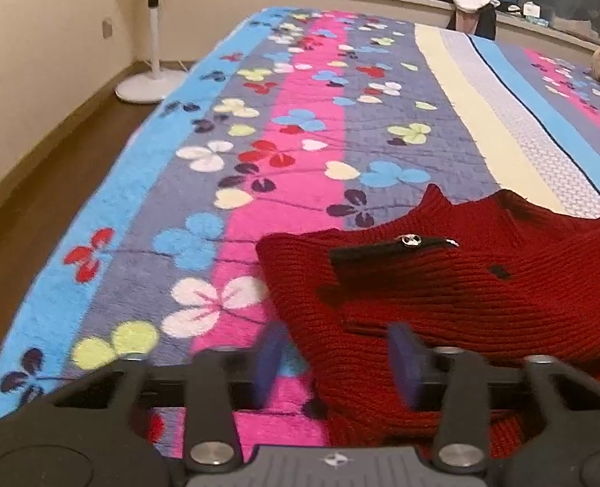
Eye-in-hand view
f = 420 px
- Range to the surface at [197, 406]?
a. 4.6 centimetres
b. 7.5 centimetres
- b.
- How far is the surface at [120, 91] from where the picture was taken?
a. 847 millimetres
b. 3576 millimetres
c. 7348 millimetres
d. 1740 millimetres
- d.
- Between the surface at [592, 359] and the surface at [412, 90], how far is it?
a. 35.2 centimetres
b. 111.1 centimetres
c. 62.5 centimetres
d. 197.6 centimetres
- c.
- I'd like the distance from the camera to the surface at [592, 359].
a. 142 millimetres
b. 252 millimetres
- b.
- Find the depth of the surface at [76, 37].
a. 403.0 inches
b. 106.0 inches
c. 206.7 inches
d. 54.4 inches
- d.
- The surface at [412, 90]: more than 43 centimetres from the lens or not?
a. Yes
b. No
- a.
